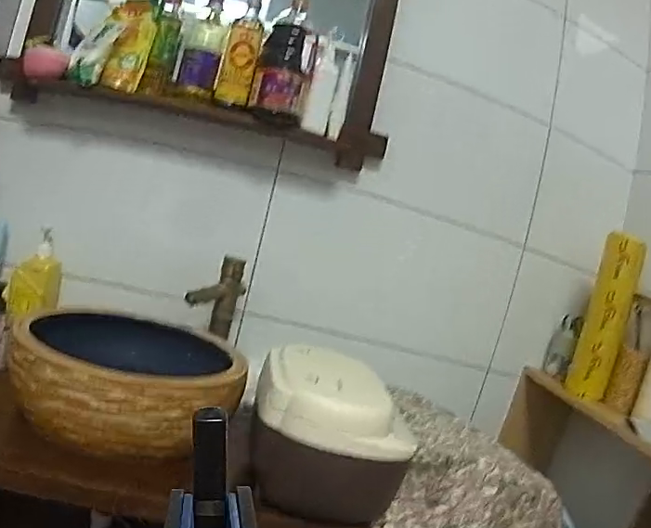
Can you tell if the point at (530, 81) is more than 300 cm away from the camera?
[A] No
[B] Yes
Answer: A
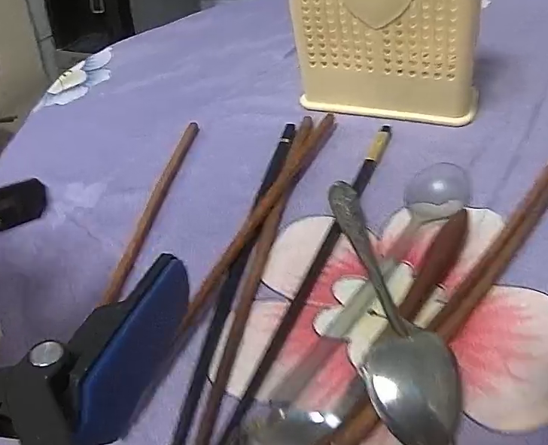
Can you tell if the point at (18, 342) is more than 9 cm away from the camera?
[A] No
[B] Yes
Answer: B
